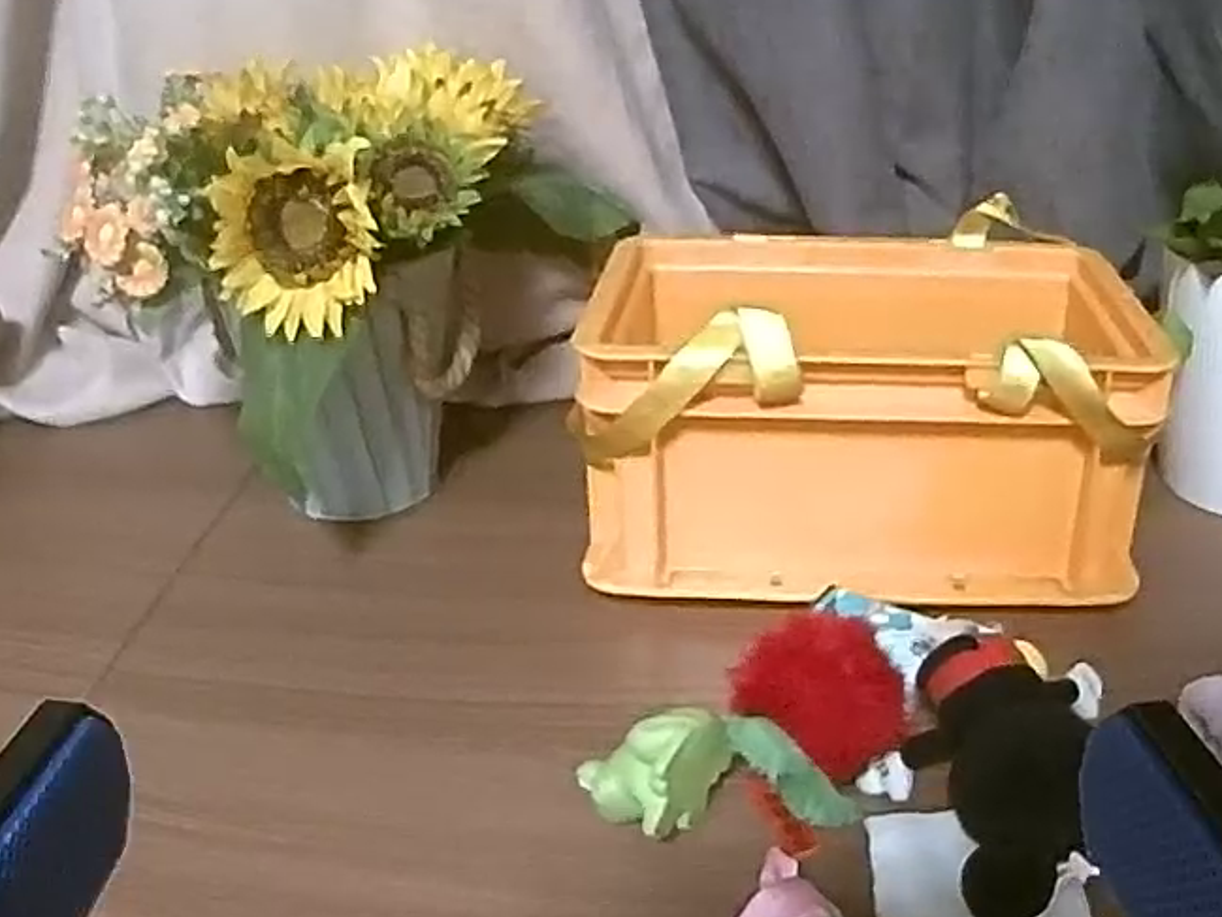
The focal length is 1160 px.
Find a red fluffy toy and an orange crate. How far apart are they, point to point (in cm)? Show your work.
Red fluffy toy: at (818, 693), depth ~ 42.8 cm
Orange crate: at (865, 505), depth ~ 55.5 cm
Offset in the image plane ~ 7.4 cm
Depth offset = 55.5 - 42.8 = 12.7 cm
Distance = sqrt(offset in the image plane**2 + depth offset**2) = sqrt(7.4**2 + 12.7**2) = 14.7 cm
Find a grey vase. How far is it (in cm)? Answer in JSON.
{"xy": [377, 418], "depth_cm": 64.8}
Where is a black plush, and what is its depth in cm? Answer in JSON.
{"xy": [996, 778], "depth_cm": 40.0}
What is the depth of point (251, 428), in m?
0.582
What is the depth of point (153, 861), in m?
0.423
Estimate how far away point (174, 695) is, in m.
0.526
